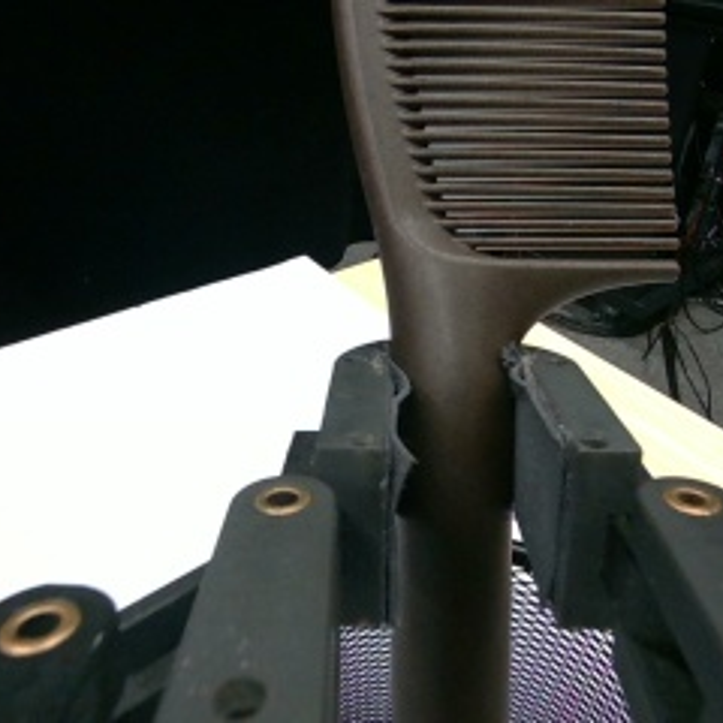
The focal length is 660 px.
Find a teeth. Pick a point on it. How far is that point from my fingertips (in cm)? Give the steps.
Where the fingertips would meet: pixel (448, 399), depth ≈ 11.2 cm
Teeth: pixel (528, 82), depth ≈ 9.9 cm
Forward = object depth - fingertip depth = 9.9 - 11.2 = -1.3 cm
Right of the fingertips ≈ 1.1 cm
Down from the fingertips ≈ -4.9 cm
Distance = sqrt(forward^2 + right^2 + down^2) = sqrt((-1.3)^2 + 1.1^2 + (-4.9)^2) = 5.2 cm
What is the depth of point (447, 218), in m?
0.099
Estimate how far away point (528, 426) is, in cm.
8.8
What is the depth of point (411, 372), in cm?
9.9
